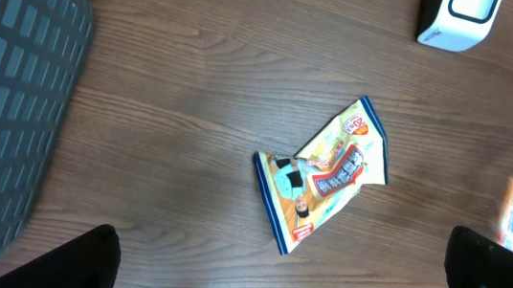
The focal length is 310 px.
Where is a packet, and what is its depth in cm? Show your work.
Location: (311, 181)
Endpoints: (266, 206), (387, 142)
Apparent size = sqrt((387 - 266)^2 + (206 - 142)^2) = 137 px
Physical size: about 19.6 cm
Distance = focal length * physical size / apparent size = 310 * 19.6 / 137 = 44.4 cm
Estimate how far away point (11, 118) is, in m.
0.287
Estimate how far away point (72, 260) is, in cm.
7.6
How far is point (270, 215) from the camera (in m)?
0.406
